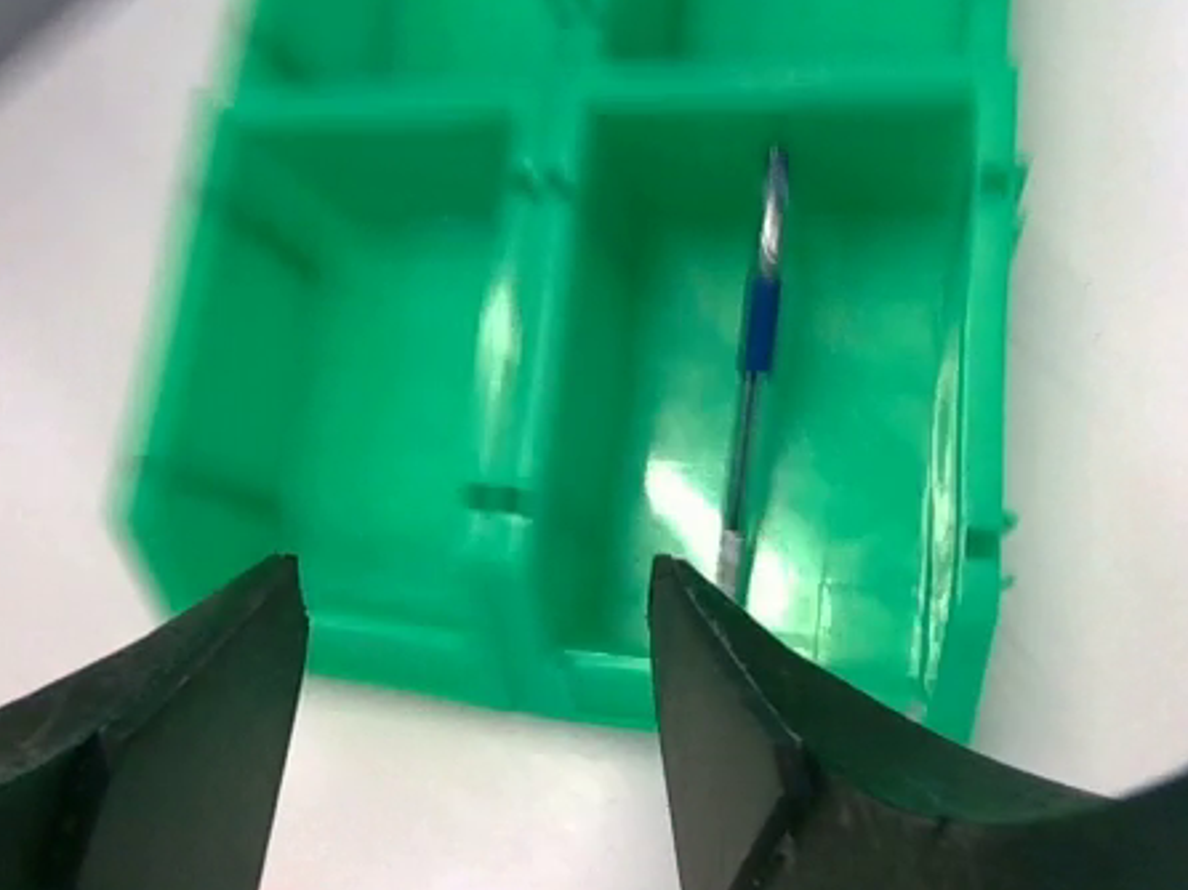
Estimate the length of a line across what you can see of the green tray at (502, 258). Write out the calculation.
Actual size ≈ 23.5 cm
Edge pixels: (179, 246), (1006, 279)
Size in the image = √((1006 - 179)² + (279 - 246)²) = 828 px
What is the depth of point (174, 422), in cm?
31.7
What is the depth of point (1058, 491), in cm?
30.6
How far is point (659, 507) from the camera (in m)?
0.335
